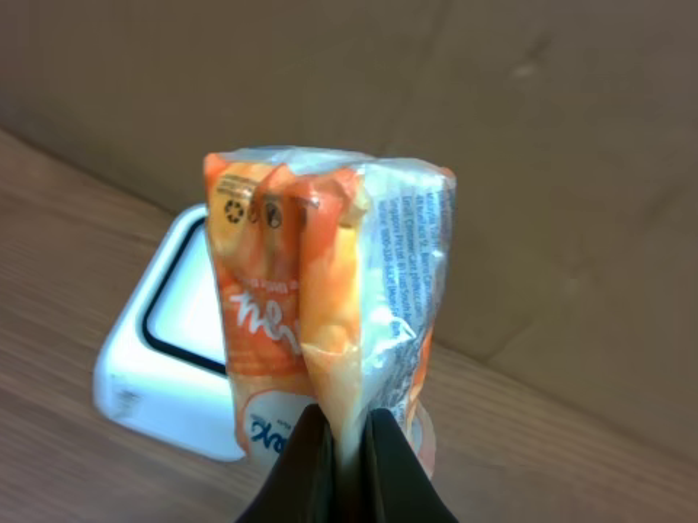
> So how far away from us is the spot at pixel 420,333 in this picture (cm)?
about 9.5cm
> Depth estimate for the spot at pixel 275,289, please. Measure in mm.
about 91mm
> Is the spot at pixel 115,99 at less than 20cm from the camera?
no
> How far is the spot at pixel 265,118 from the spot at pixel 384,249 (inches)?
about 9.3in
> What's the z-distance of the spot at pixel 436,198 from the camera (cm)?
about 9.2cm
